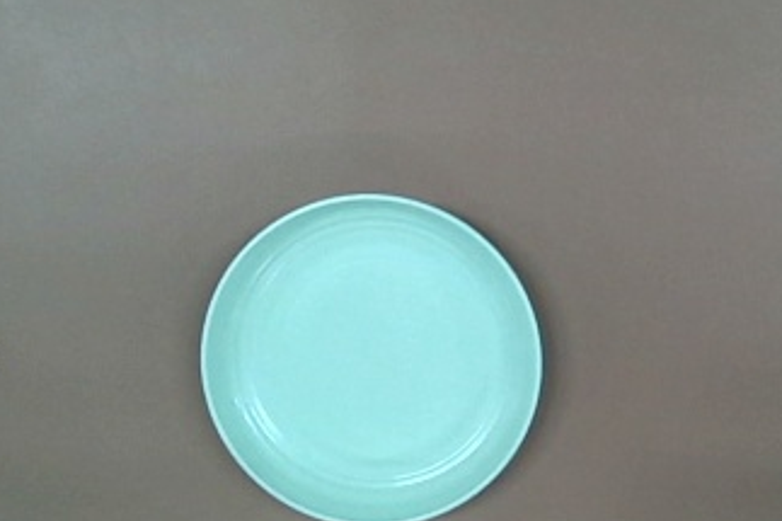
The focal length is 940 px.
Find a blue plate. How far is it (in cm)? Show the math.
Pixel: (369, 352)
Opposite edges: (251, 242), (491, 482)
Apparent span = sqrt((491 - 251)^2 + (482 - 242)^2) = 339 px
Actual span ≈ 20.0 cm
Distance from the camera = focal length * actual span / apparent span = 940 * 20.0 / 339 = 55.5 cm
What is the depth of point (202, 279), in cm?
56.8
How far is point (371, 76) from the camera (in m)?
0.56
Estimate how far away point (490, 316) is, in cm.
56.3
